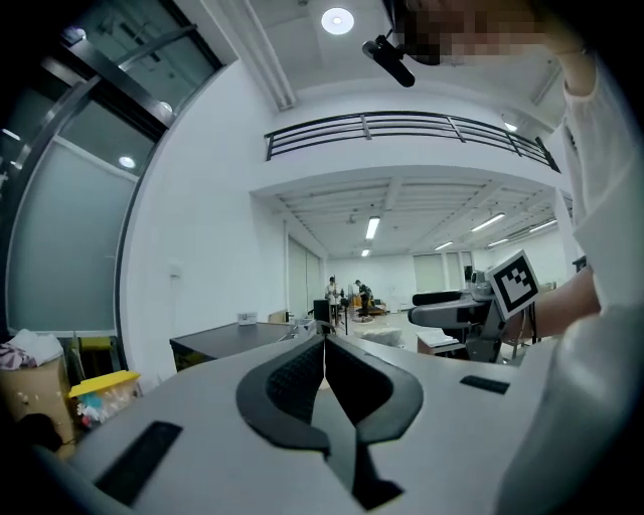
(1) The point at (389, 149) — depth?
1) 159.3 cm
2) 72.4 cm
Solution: 1
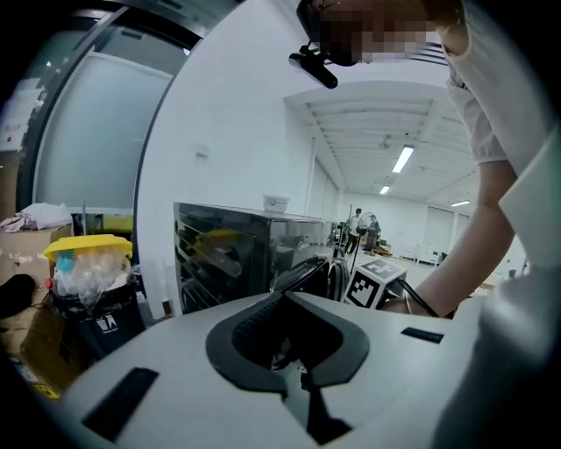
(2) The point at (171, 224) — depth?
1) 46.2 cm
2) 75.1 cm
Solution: 2
